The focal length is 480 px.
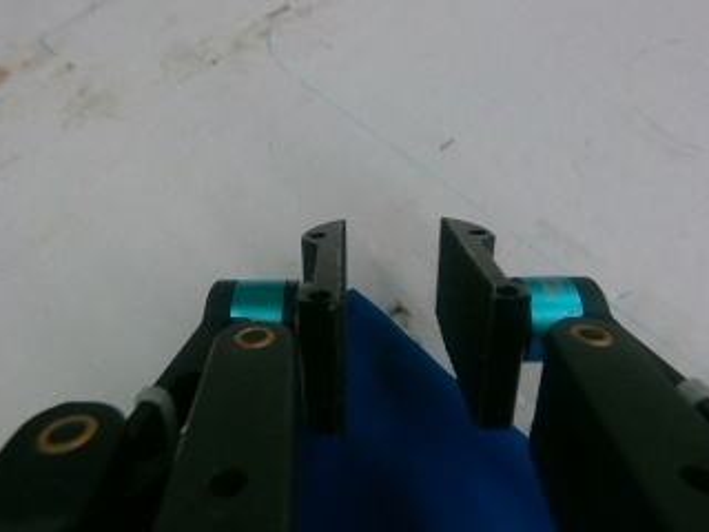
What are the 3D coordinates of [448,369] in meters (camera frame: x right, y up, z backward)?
(0.021, -0.023, -0.106)

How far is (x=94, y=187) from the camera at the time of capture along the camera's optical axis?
14.4cm

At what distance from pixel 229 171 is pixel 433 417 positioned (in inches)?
3.70

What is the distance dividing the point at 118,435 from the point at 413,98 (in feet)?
0.44

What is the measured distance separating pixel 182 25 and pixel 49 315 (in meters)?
0.12

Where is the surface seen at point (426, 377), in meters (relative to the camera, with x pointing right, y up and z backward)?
(0.016, -0.024, -0.105)

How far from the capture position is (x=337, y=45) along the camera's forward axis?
171 mm

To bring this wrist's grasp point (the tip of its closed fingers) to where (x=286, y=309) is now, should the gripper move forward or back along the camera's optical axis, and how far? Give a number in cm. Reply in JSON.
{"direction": "back", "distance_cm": 3.1}

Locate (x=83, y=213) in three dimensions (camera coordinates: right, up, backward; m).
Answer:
(-0.080, 0.015, -0.140)

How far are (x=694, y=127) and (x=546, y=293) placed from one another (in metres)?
0.11

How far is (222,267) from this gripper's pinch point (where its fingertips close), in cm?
4.7

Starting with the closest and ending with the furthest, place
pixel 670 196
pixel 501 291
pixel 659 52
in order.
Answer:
pixel 501 291, pixel 670 196, pixel 659 52

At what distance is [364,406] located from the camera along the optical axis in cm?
9.8

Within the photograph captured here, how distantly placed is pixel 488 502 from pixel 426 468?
1.3cm

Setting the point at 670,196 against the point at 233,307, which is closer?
the point at 233,307

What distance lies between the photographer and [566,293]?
0.08 meters

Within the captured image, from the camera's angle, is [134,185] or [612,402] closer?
[612,402]

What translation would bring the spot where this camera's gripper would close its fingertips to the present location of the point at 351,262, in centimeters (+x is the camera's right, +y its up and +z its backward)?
(-0.8, 0.7, -1.8)

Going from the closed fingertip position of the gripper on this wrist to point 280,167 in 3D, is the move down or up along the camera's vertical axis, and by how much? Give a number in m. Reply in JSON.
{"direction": "up", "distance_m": 0.036}

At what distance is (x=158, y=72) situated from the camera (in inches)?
6.57

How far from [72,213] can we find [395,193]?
0.10 metres

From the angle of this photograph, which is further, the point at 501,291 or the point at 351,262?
the point at 351,262

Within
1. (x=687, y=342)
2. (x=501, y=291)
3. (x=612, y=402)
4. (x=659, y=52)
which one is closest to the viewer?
(x=612, y=402)

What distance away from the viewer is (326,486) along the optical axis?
0.299 feet

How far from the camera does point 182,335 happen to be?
12.2 centimetres

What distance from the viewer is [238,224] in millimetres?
137

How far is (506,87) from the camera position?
0.524 ft
